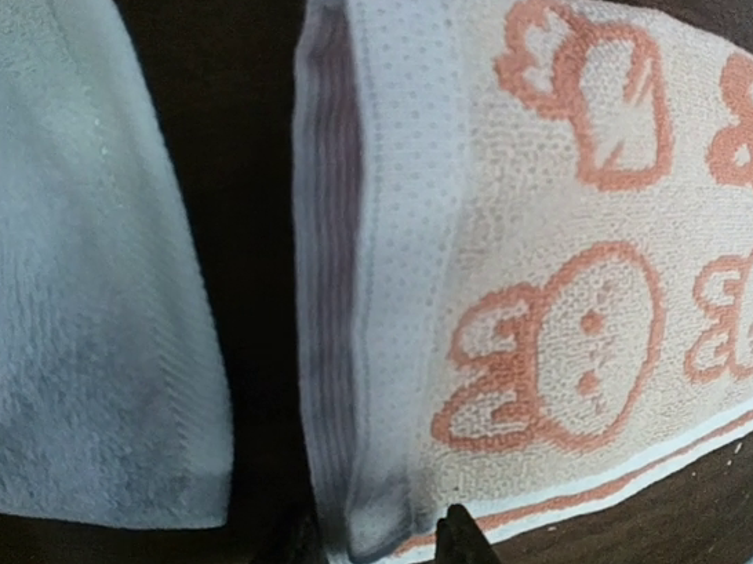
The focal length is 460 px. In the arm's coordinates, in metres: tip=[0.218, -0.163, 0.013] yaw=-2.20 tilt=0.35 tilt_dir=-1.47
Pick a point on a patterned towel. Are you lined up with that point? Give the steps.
Patterned towel: at (539, 258)
Spot straight below the gripper: (376, 526)
Gap right in the picture: about 0.033 m
Gap up in the picture: about 0.059 m
Picture right, in the arm's axes = (cos(yaw), sin(yaw)) = (cos(-2.20), sin(-2.20)) = (-0.589, -0.808)
Picture up, in the arm's axes = (-sin(yaw), cos(yaw)) = (0.808, -0.589)
Move = gap right * picture right + gap up * picture up = 0.033 * (-0.589, -0.808) + 0.059 * (0.808, -0.589) = (0.028, -0.061) m
Target = tip + move = (0.218, -0.163) + (0.028, -0.061) = (0.246, -0.224) m
Distance to move = sqrt(0.028^2 + (-0.061)^2) = 0.067 m
Lined up (within 0.02 m)? 0.067 >= 0.02, so no
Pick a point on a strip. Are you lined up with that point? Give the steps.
Strip: at (44, 258)
Spot straight below the gripper: (376, 526)
Gap right in the picture: about -0.050 m
Gap up in the picture: about 0.064 m
Picture right, in the arm's axes = (cos(yaw), sin(yaw)) = (cos(-2.20), sin(-2.20)) = (-0.589, -0.808)
Picture up, in the arm's axes = (-sin(yaw), cos(yaw)) = (0.808, -0.589)
Move = gap right * picture right + gap up * picture up = -0.050 * (-0.589, -0.808) + 0.064 * (0.808, -0.589) = (0.081, 0.003) m
Target = tip + move = (0.218, -0.163) + (0.081, 0.003) = (0.299, -0.160) m
Distance to move = sqrt(0.081^2 + 0.003^2) = 0.081 m
Lined up (within 0.02 m)? 0.081 >= 0.02, so no
